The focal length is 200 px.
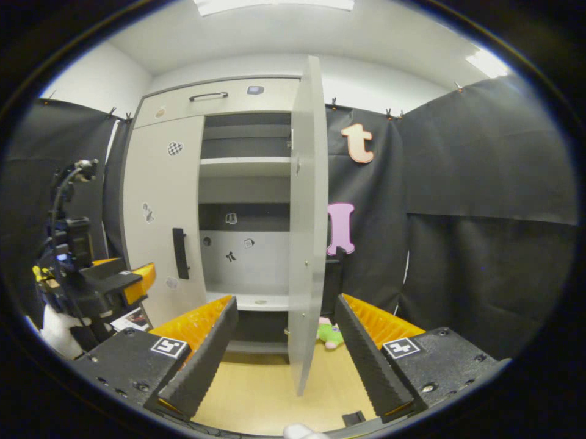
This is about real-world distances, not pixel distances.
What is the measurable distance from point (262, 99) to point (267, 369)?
1.044m

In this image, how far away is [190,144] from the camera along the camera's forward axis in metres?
0.429

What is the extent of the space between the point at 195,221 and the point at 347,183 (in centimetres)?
85.6

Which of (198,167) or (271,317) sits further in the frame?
(271,317)

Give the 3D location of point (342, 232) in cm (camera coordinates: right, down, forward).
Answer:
(27.4, 8.1, 104.8)

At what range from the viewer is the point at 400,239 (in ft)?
3.595

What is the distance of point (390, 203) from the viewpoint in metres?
1.082

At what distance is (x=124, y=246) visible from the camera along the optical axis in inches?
15.94

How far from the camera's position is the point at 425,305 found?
880mm

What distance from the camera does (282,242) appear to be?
0.806 m

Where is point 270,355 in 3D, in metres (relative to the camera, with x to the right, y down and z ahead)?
(-0.088, 0.633, 0.618)

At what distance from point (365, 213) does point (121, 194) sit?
3.712ft

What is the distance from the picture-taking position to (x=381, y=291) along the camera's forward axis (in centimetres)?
112.5

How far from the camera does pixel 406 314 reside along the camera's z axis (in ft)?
3.325

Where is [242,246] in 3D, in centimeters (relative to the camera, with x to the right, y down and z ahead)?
(-21.6, 12.7, 80.0)

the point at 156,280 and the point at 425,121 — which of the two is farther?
the point at 425,121

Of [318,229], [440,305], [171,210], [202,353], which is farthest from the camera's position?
[440,305]

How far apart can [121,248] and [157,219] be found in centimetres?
41.1

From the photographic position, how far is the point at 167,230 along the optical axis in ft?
1.425

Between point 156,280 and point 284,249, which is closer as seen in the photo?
point 156,280

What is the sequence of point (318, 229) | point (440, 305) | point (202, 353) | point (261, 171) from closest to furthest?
point (202, 353)
point (318, 229)
point (261, 171)
point (440, 305)

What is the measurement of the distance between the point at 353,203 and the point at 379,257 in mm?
416

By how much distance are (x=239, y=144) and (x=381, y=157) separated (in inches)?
33.05
